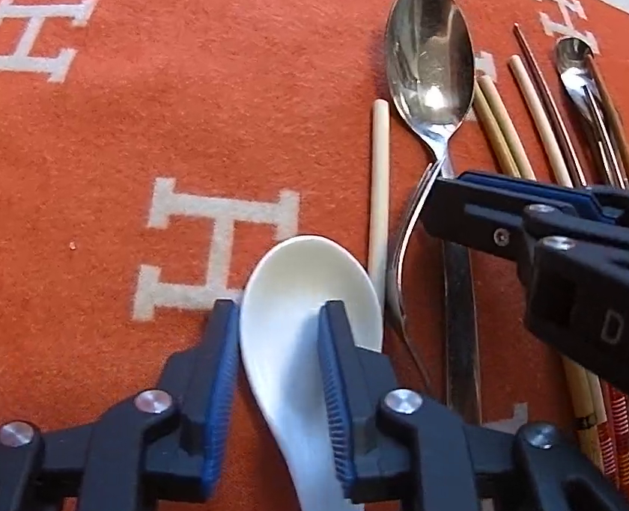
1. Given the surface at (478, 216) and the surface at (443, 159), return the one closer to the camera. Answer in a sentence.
Depth-wise, of the surface at (478, 216) and the surface at (443, 159), the nearer is the surface at (478, 216).
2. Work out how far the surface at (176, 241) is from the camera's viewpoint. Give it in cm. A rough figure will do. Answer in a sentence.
The surface at (176, 241) appears at a camera distance of 13 centimetres.
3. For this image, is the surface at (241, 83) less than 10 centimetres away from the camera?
No.
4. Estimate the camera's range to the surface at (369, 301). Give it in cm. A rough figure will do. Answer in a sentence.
In this image, the depth of the surface at (369, 301) is roughly 14 centimetres.
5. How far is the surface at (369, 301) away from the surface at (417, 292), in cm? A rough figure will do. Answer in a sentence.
The vector from the surface at (369, 301) to the surface at (417, 292) has a length of 2 centimetres.
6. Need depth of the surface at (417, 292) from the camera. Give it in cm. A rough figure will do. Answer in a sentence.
The depth of the surface at (417, 292) is 15 centimetres.
